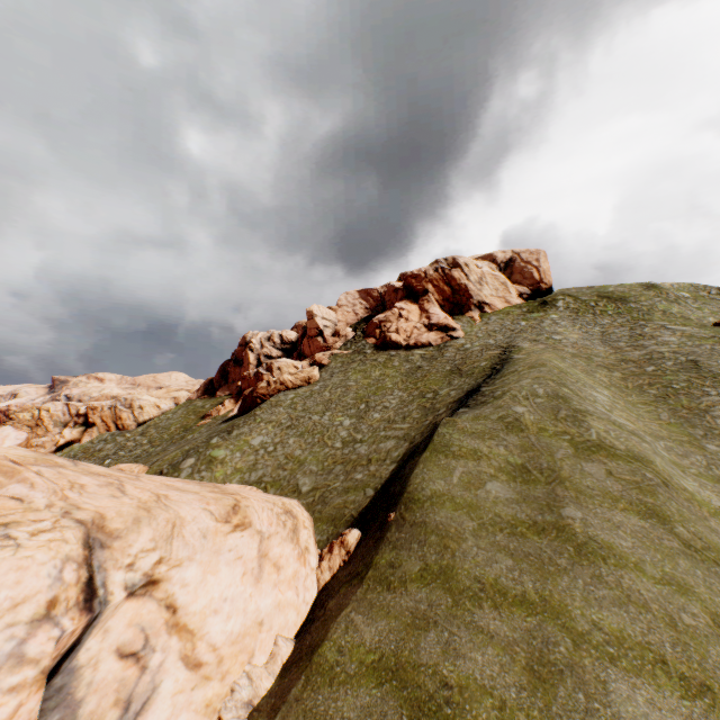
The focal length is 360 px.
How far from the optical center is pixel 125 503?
34.7 ft

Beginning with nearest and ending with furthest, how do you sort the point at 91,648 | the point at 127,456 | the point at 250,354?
1. the point at 91,648
2. the point at 127,456
3. the point at 250,354

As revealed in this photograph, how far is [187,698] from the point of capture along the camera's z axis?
29.7ft

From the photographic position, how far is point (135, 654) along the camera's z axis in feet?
28.2

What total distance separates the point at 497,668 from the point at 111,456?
58.3 m

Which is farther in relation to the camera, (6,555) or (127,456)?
(127,456)

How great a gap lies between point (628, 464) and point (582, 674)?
10677 mm

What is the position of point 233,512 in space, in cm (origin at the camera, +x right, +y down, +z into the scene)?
(-459, 552, 1305)

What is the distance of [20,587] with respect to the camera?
6.86 meters

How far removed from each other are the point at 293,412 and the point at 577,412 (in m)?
27.7

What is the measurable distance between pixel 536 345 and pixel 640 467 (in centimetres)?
2576

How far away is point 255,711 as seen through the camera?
937 centimetres

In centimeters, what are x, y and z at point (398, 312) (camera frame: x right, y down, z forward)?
(615, -758, 5706)

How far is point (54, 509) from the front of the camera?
30.1ft

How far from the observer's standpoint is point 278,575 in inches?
515

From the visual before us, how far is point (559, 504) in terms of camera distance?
13688 mm

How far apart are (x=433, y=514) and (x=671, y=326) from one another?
43.5m

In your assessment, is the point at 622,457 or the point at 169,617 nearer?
the point at 169,617

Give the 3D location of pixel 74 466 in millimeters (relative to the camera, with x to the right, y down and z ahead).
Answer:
(-10008, 3731, 12633)

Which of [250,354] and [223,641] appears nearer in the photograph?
[223,641]

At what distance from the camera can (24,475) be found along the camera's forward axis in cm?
937

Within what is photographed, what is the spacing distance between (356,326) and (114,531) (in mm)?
54505

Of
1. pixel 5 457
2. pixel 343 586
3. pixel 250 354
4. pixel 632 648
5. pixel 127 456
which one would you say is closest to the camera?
pixel 632 648
